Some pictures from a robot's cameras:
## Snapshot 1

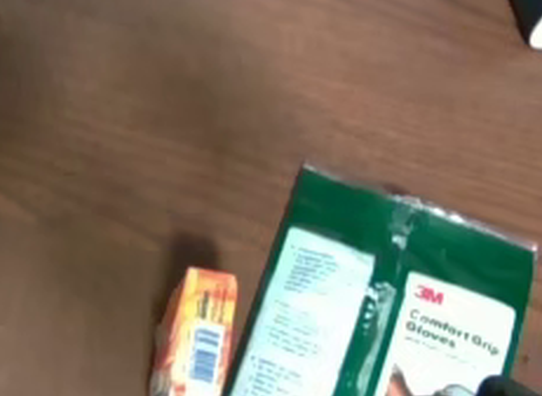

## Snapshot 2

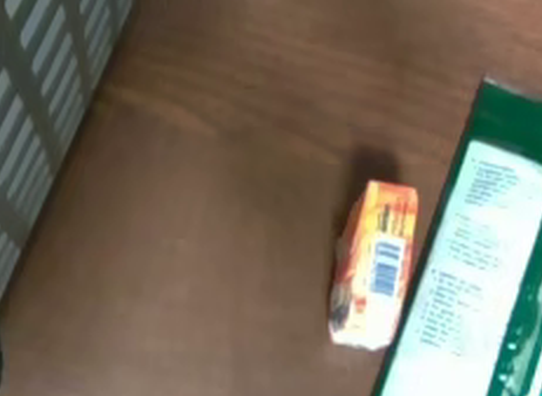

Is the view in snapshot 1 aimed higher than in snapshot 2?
yes
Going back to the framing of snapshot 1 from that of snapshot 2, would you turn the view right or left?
right
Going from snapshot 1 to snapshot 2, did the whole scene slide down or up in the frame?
up
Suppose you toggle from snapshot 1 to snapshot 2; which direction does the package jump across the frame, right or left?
right
